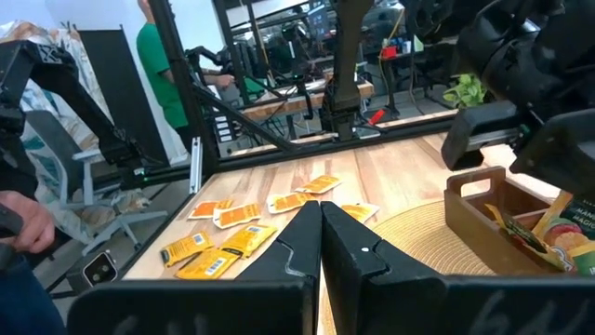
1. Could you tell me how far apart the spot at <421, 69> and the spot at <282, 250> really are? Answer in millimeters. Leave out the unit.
4504
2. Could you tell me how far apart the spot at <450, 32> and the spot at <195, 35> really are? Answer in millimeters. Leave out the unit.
3511
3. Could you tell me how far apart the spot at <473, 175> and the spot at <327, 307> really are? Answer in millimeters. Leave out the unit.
214
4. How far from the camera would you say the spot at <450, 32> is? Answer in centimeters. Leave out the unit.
30.0
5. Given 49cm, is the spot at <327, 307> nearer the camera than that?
yes
